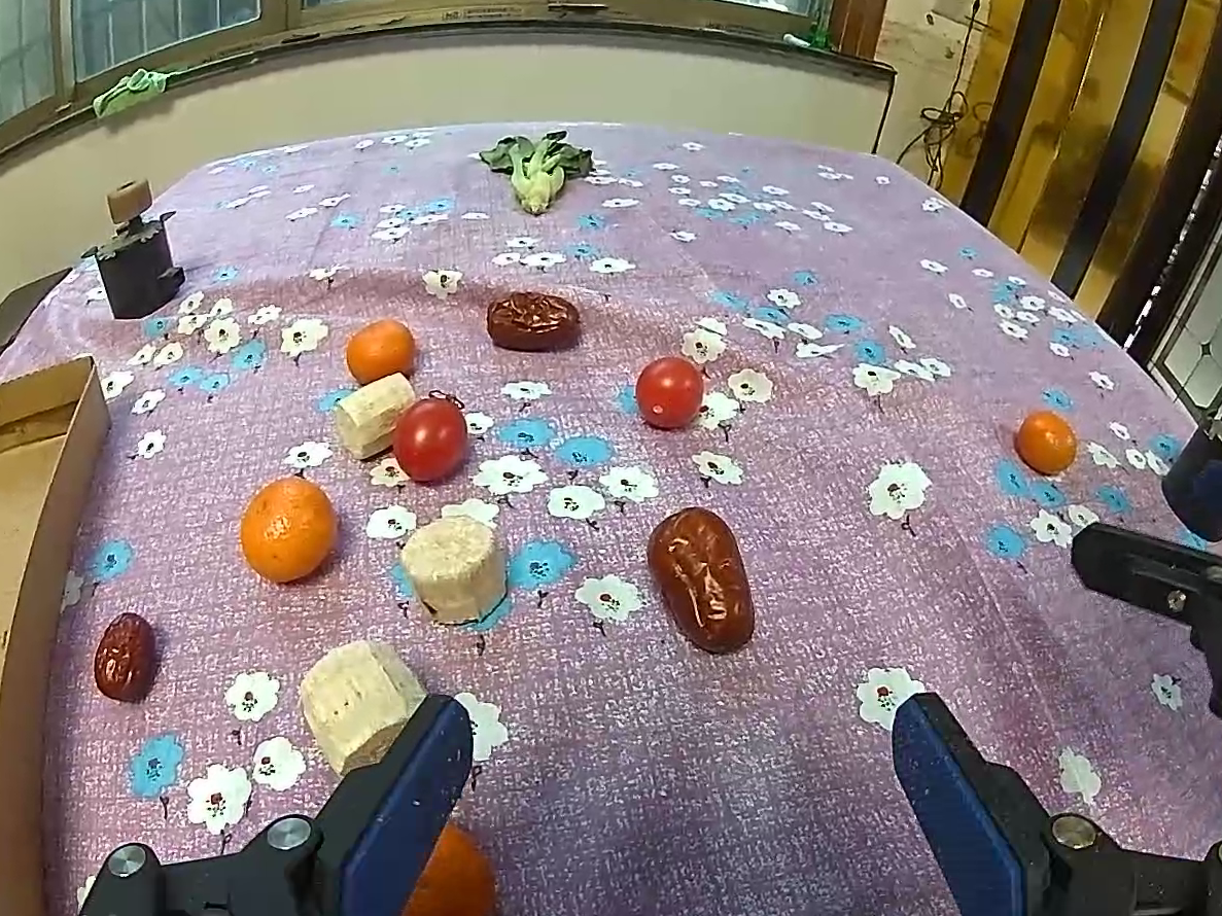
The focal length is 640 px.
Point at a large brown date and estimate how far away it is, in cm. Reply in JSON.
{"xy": [698, 568], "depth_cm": 19.4}
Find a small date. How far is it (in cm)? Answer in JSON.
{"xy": [526, 322], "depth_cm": 28.2}
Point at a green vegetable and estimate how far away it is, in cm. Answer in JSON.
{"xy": [537, 165], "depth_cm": 44.5}
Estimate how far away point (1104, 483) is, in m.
0.30
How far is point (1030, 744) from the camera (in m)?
0.17
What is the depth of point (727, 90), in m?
1.14
